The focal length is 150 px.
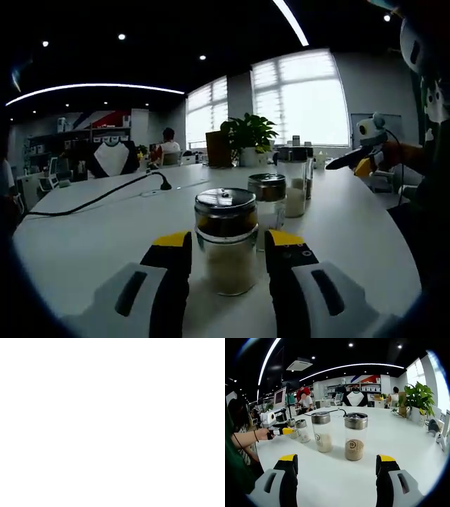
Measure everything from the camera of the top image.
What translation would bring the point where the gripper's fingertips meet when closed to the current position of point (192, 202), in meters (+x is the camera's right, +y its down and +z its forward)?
(-0.085, 0.032, 0.208)

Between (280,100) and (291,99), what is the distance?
215 mm

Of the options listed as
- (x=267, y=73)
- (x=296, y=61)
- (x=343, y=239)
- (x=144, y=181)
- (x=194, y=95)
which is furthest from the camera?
(x=194, y=95)

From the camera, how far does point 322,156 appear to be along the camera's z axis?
746 mm

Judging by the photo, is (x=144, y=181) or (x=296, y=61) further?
(x=296, y=61)

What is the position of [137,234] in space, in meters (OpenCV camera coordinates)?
(-0.141, 0.103, 0.176)

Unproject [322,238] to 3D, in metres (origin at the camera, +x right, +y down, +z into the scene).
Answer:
(0.126, 0.097, 0.155)

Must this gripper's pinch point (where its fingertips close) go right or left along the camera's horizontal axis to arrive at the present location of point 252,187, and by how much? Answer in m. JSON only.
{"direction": "right", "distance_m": 0.027}

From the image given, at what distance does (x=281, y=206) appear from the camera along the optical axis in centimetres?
14.6

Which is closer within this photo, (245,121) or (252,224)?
(252,224)

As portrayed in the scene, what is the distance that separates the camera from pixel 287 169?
0.223 m

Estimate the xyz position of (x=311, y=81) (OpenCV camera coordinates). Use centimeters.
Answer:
(136.4, -142.7, 190.4)

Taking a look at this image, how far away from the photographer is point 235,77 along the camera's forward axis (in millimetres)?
2823

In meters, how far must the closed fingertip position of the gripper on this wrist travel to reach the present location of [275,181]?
0.064

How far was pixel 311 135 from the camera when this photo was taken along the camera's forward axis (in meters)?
2.092

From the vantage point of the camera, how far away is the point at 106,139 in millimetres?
3267

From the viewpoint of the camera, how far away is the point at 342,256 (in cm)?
10.9

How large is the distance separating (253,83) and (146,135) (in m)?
3.815

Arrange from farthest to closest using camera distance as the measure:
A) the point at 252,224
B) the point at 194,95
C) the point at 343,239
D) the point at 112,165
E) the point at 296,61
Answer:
the point at 194,95
the point at 296,61
the point at 112,165
the point at 343,239
the point at 252,224

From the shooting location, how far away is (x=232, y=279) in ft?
0.290

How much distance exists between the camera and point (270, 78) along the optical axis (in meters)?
2.366

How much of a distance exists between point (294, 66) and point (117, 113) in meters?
5.162

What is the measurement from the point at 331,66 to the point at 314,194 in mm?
2616

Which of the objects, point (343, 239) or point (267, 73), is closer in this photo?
point (343, 239)

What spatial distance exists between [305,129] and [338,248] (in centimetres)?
241.5

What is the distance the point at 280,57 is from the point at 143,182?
2999mm

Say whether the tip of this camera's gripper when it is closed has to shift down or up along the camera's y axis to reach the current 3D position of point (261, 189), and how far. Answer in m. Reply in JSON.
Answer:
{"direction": "up", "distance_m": 0.028}
